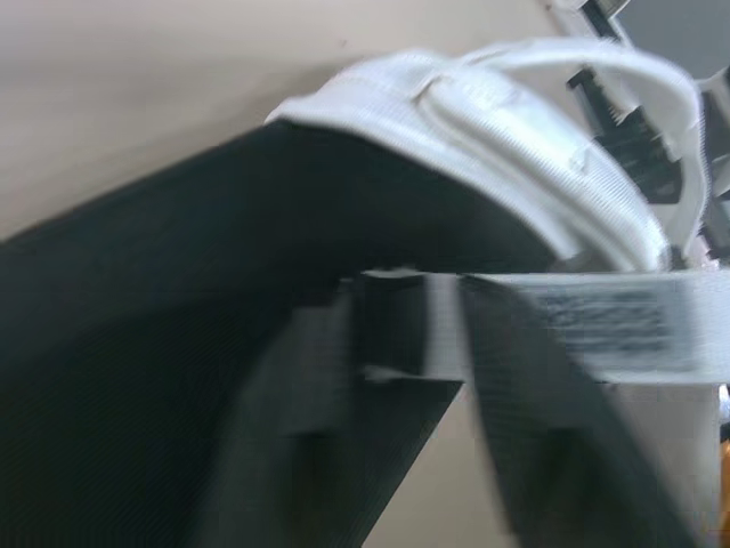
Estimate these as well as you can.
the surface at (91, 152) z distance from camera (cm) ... 11.5
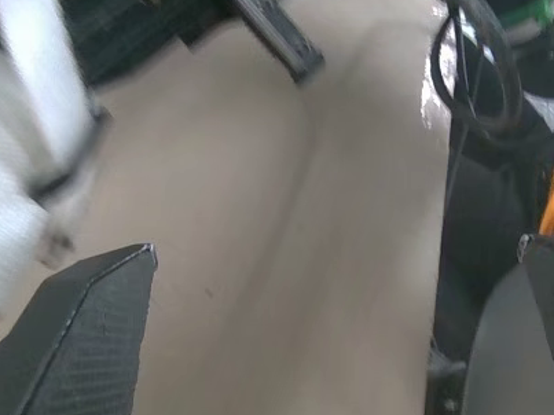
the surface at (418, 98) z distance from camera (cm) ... 34.9
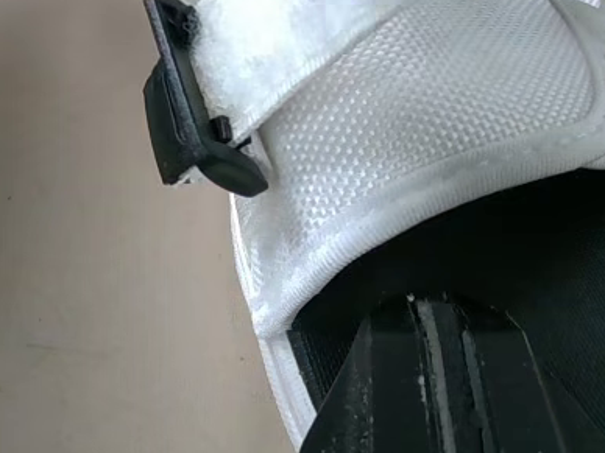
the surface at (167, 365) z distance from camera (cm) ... 10.9
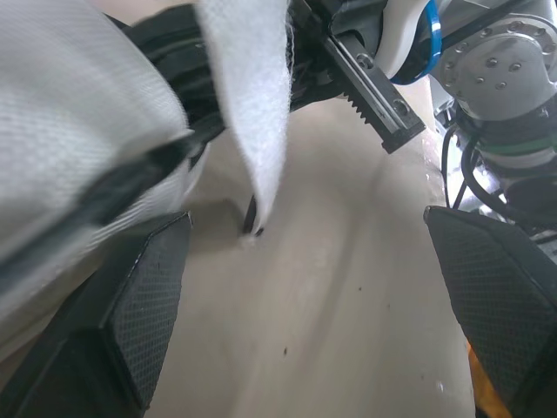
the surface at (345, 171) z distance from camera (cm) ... 21.0
